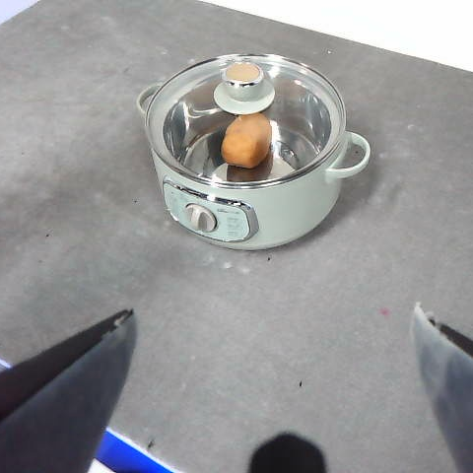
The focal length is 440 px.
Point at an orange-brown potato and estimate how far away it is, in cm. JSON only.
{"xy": [245, 141], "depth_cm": 56.2}
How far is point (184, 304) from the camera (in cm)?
53.4
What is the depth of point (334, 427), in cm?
45.3
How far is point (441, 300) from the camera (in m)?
0.54
